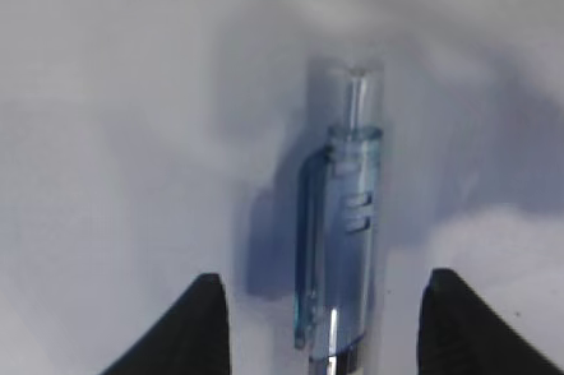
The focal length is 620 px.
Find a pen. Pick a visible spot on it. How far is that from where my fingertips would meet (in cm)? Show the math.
Where the fingertips would meet: at (319, 289), depth: about 12.1 cm
Pen: at (341, 172), depth: about 11.9 cm
Ahead = object depth - fingertip depth = 11.9 - 12.1 = -0.2 cm
Right of the fingertips: about 0.4 cm
Down from the fingertips: about -2.3 cm
Distance = sqrt(ahead^2 + right^2 + down^2) = sqrt((-0.2)^2 + 0.4^2 + (-2.3)^2) = 2.3 cm
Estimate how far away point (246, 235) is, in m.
0.131
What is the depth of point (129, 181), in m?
0.128
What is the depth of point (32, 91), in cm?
12.3
